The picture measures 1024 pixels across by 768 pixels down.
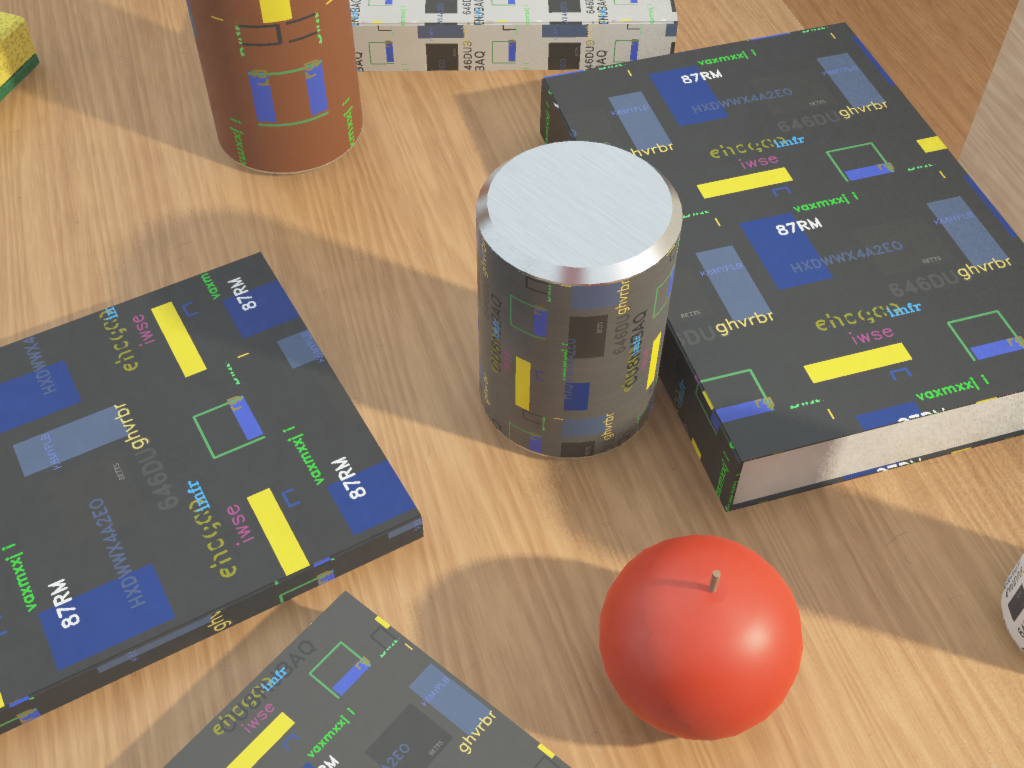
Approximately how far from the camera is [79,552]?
446 mm

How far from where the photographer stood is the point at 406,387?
515 mm

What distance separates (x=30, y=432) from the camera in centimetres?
48.1

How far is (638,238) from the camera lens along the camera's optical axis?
0.417 meters

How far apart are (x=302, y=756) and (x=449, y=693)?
53 mm

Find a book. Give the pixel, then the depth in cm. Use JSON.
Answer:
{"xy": [813, 261], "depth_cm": 51.6}

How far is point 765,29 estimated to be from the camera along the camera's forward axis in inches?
26.79

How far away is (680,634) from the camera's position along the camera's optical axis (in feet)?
1.240

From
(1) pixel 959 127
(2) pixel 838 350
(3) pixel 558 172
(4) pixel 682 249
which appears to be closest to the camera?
(3) pixel 558 172

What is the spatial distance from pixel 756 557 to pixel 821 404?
0.091 metres

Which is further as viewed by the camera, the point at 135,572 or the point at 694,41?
the point at 694,41

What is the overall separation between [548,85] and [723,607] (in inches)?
12.09

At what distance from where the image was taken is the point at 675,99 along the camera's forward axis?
58.5 cm

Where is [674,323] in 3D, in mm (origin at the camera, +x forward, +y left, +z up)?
(493, -67, 25)

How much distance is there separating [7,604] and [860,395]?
1.077 ft

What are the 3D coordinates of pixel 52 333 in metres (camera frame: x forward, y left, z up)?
(0.514, 0.196, 0.022)

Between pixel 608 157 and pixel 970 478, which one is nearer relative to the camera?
pixel 608 157

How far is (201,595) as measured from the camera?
1.427ft
